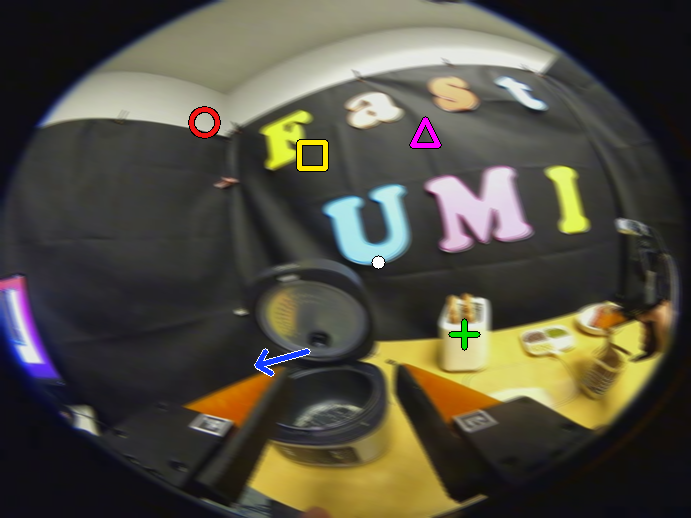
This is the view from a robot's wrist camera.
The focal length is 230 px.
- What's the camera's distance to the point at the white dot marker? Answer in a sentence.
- Measured from the camera, the point at the white dot marker is 89.1 cm away.
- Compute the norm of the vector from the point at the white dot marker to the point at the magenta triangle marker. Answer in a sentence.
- From the point at the white dot marker to the point at the magenta triangle marker it is 63.6 cm.
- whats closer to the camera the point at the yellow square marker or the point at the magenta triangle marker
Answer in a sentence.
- In the comparison between the point at the yellow square marker and the point at the magenta triangle marker, the closer to the camera is the point at the magenta triangle marker.
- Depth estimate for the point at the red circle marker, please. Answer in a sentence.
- Relative to the camera, the point at the red circle marker sits at a depth of 107.7 cm.
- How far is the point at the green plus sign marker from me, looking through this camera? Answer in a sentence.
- The depth of the point at the green plus sign marker is 48.7 cm.
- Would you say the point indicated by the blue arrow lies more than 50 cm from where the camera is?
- Yes.
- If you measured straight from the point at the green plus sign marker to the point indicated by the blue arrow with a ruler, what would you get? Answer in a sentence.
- From the point at the green plus sign marker to the point indicated by the blue arrow it is 95.3 cm.
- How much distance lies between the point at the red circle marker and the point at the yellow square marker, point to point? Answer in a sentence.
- The segment joining the point at the red circle marker and the point at the yellow square marker has a length of 95.8 cm.
